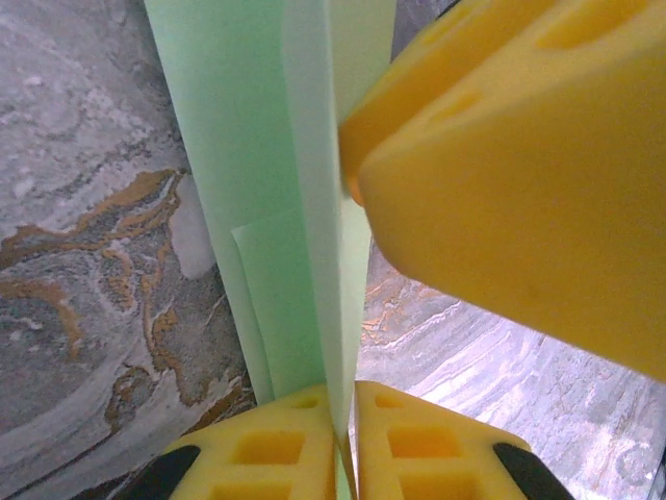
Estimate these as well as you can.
Need the farther of the spot at (x=590, y=23) and the paper at (x=260, y=208) from the camera. Reply in plain English.
Answer:
When the spot at (x=590, y=23) and the paper at (x=260, y=208) are compared by camera distance, the farther is the paper at (x=260, y=208).
When you look at this photo, can you tell me which of the two, the spot at (x=581, y=399) or the spot at (x=236, y=236), is positioned farther away from the camera that took it? Reply in plain English.
Answer:
Checking the spot at (x=581, y=399) against the spot at (x=236, y=236), the farther from the camera turns out to be the spot at (x=581, y=399).
How far is the spot at (x=210, y=178) from me, looking through this camera? Reply in plain English.
Answer:
Relative to the camera, the spot at (x=210, y=178) sits at a depth of 7.4 centimeters.
Let me know the depth of the spot at (x=280, y=341). Reply in plain English.
Answer:
The camera sees the spot at (x=280, y=341) at a depth of 8.4 centimeters.
Say the depth of the spot at (x=176, y=141). Reply in plain English.
Answer:
The depth at the spot at (x=176, y=141) is 7.2 centimeters.
From where this photo was taken, how far away is the spot at (x=108, y=482)? Reply in plain English.
Answer:
From where the picture was taken, the spot at (x=108, y=482) is about 6.7 centimeters away.
